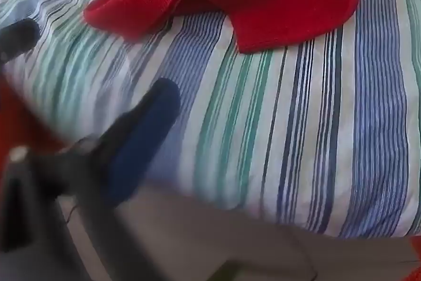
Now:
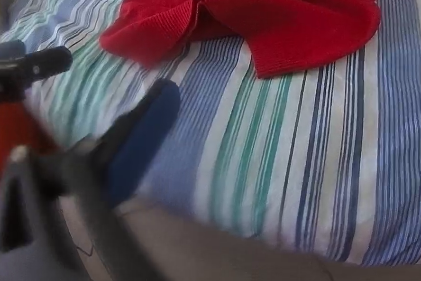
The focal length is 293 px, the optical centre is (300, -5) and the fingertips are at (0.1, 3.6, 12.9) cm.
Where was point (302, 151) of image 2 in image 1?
[282, 125]
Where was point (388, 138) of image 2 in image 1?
[364, 115]
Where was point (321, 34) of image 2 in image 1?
[302, 12]
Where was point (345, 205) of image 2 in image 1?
[324, 178]
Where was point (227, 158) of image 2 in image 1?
[210, 132]
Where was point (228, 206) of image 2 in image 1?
[212, 179]
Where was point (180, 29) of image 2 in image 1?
[165, 3]
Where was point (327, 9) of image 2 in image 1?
out of view
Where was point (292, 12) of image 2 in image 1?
out of view
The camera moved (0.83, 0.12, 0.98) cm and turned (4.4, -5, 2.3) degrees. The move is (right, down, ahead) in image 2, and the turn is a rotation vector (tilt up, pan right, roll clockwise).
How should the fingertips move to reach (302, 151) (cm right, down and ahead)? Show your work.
Match in image 1: (282, 125)
Lens distortion: too large to triangulate
Depth by eye ≈ 23.0 cm
Right of the camera ≈ 0.1 cm
Down from the camera ≈ 13.6 cm
From the fingertips = (right, down, depth) − fingertips = (0.1, 13.6, 23.0) − (0.1, 3.6, 12.9) = (0.0, 10.0, 10.1) cm
Would closing now pinch that exact spot? no
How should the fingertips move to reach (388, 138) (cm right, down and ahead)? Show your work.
Match in image 1: (364, 115)
Lens distortion: too large to triangulate
Depth by eye ≈ 23.3 cm
Right of the camera ≈ 7.9 cm
Down from the camera ≈ 12.9 cm
From the fingertips = (right, down, depth) − fingertips = (7.9, 12.9, 23.3) − (0.1, 3.6, 12.9) = (7.8, 9.3, 10.4) cm
Would closing now pinch that exact spot? no
